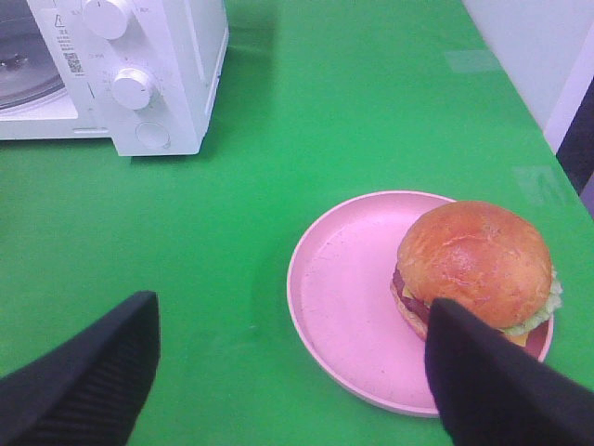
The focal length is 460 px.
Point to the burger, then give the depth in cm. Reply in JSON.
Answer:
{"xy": [473, 265], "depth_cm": 28.8}

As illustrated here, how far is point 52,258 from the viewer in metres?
0.445

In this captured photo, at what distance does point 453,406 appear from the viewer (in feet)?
0.346

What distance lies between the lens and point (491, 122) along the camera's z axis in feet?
1.813

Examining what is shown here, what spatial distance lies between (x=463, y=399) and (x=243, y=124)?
0.503 metres

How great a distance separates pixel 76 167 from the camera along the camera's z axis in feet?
1.752

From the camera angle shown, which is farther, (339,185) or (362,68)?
(362,68)

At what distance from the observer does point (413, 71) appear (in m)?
0.634

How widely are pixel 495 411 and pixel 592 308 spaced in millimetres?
358

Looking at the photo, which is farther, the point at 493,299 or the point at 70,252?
the point at 70,252

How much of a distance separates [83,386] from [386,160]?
1.528ft

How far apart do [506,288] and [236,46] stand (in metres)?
0.556

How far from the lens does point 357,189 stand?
1.598ft

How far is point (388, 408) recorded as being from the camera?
1.048 ft

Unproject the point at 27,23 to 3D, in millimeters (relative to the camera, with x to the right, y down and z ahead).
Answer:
(-394, -266, 683)

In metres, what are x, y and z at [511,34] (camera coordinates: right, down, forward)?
(0.282, -0.225, 0.617)

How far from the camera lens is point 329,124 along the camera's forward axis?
0.564m

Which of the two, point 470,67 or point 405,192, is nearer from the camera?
point 405,192

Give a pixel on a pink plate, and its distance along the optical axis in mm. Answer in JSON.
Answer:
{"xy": [348, 308], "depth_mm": 386}
